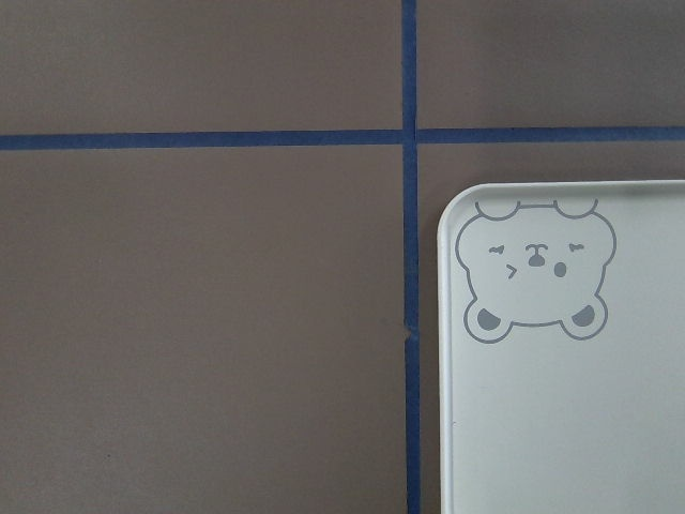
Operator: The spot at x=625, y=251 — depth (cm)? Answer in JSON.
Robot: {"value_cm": 34.9}
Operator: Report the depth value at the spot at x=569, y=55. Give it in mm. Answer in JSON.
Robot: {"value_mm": 340}
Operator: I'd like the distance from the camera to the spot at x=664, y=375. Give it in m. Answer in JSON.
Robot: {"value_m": 0.356}
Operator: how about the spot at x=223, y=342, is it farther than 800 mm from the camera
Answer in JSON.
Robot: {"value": false}
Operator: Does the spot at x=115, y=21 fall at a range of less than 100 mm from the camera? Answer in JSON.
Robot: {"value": false}
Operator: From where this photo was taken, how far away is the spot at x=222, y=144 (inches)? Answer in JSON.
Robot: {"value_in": 13.3}
